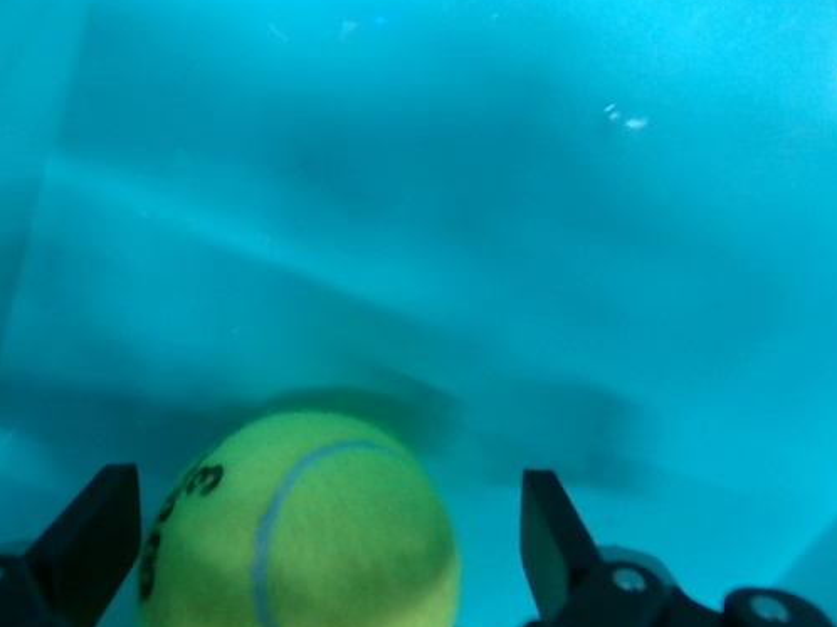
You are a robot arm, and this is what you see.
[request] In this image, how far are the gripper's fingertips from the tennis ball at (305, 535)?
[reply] 0.037 m
